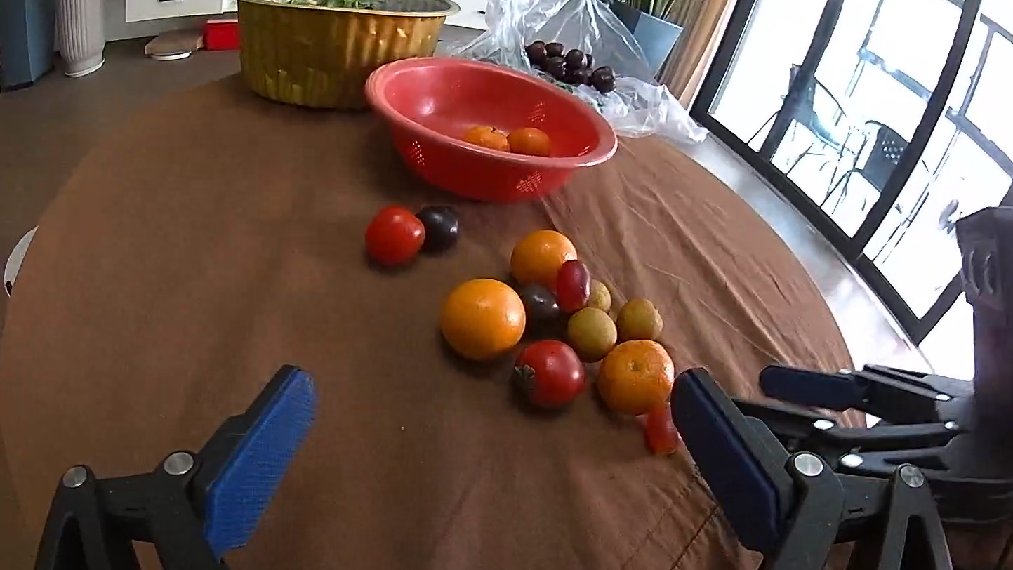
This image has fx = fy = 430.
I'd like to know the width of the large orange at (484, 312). Approximately 0.038 m.
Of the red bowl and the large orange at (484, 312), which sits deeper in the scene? The red bowl.
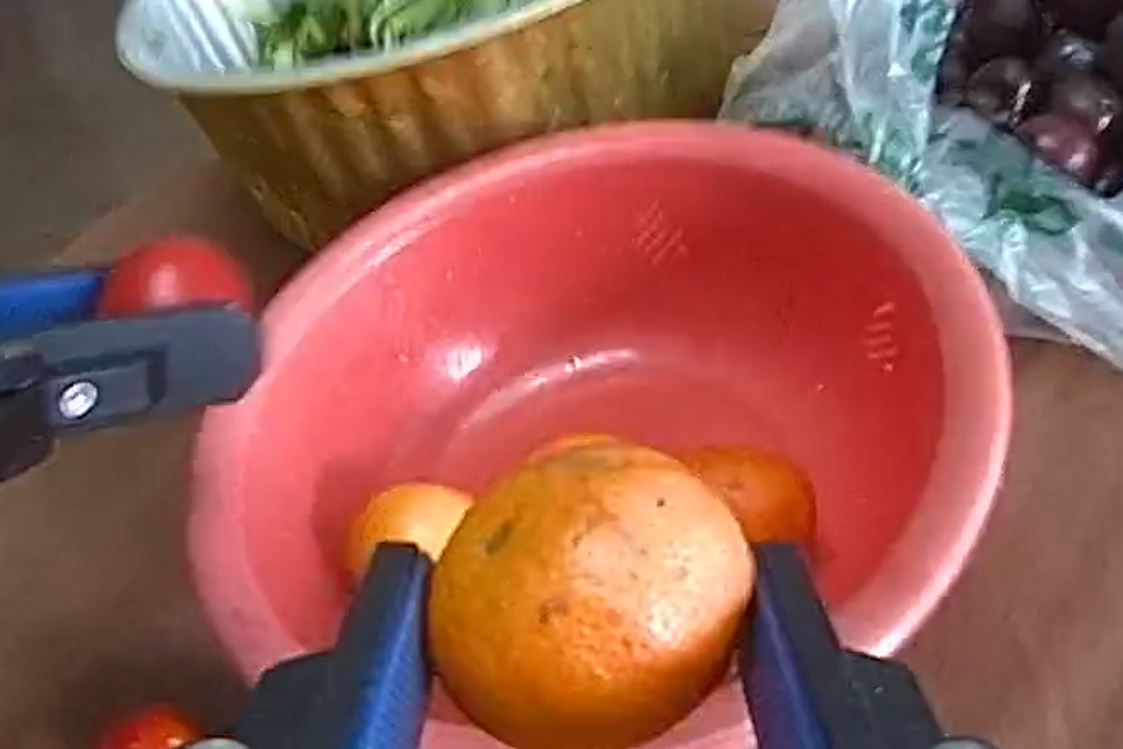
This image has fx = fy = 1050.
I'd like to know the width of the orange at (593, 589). Approximately 0.032 m.
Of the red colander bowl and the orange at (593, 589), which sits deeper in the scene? The red colander bowl.
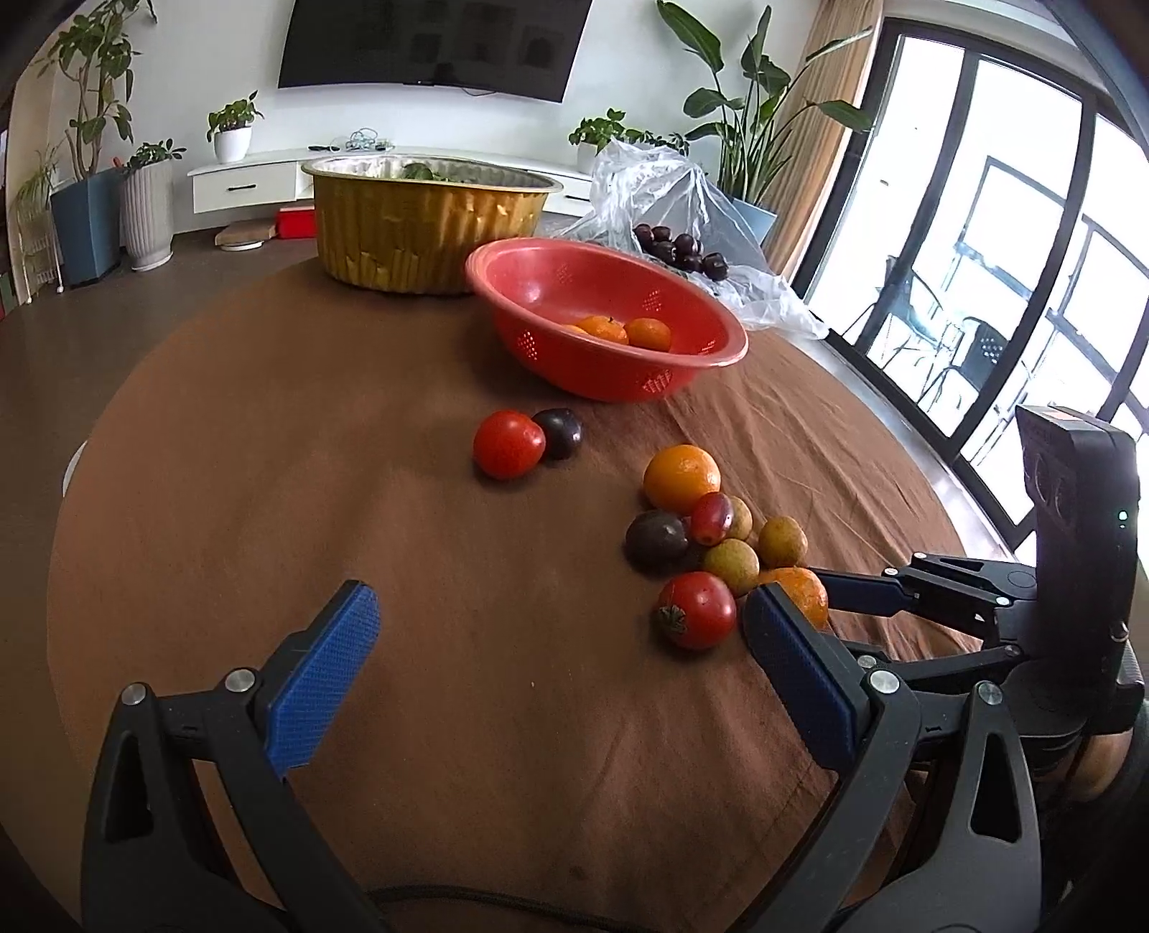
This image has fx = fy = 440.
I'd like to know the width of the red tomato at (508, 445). Approximately 0.032 m.
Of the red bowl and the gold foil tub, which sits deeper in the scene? The red bowl.
